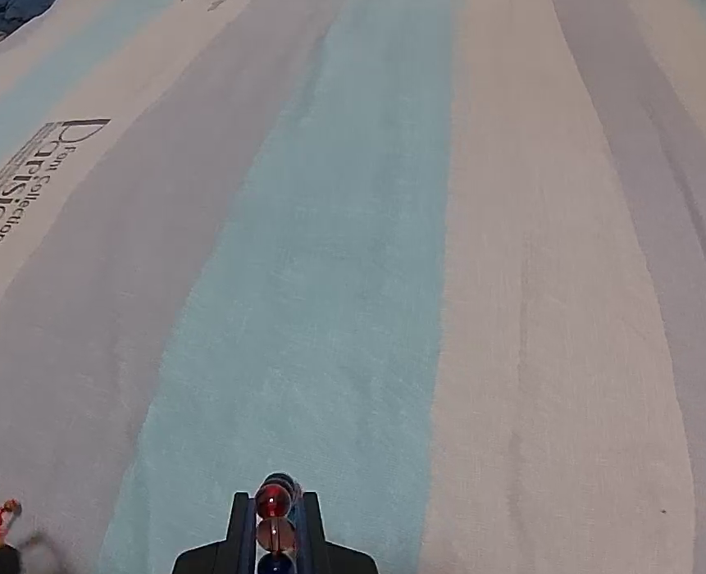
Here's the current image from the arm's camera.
dist the surface at (568, 497) to the surface at (326, 325)? Reply in plain English.
Answer: It comes to 15.3 cm.
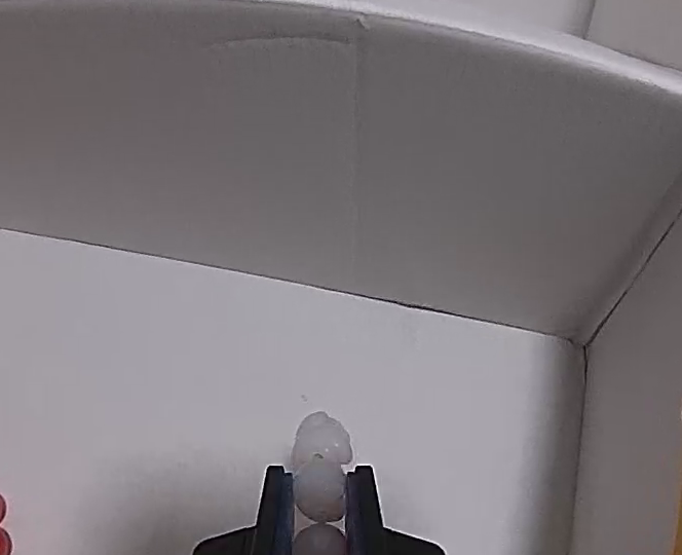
dist the surface at (595, 264) to the surface at (163, 72)? Reply in plain English.
Answer: It comes to 13.9 cm.
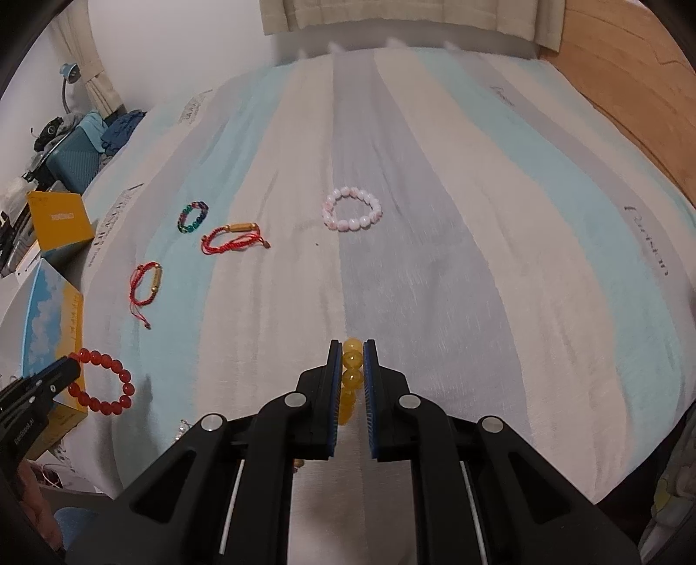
dist the surface at (477, 328) to the surface at (567, 399)? Reply in plain English.
Answer: It comes to 11.6 cm.
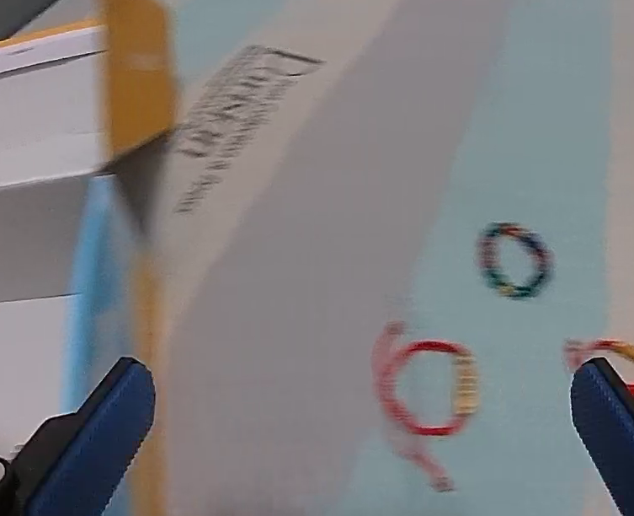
dist the surface at (606, 126) to the surface at (546, 22)? Reply in plain English.
Answer: It comes to 21.9 cm.
